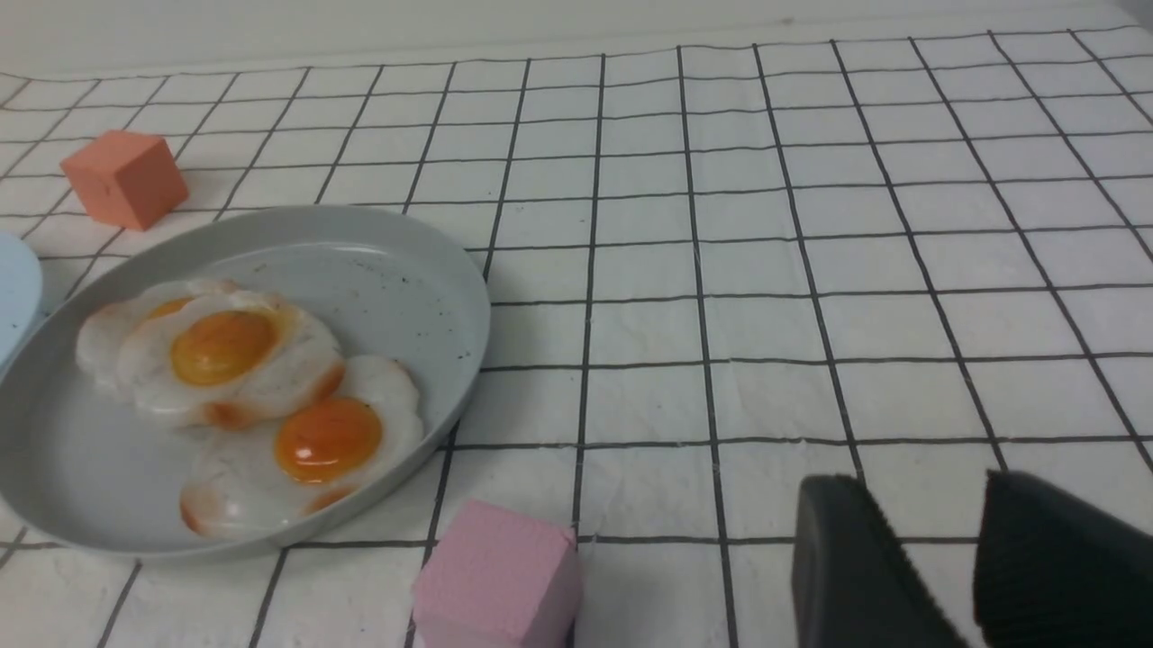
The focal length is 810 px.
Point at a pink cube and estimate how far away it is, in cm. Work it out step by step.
Position in the image: (500, 576)
Edges: (420, 573), (582, 573)
Size in the image = 582 - 420 = 162 px
Physical size ≈ 4.6 cm
Distance = focal length · physical size / size in the image = 810 · 4.6 / 162 = 23.0 cm
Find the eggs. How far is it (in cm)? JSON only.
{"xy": [226, 346], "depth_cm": 31.3}
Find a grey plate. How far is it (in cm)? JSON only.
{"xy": [395, 270], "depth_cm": 37.5}
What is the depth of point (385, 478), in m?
0.28
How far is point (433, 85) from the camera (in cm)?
51.3
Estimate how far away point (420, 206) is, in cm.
41.6
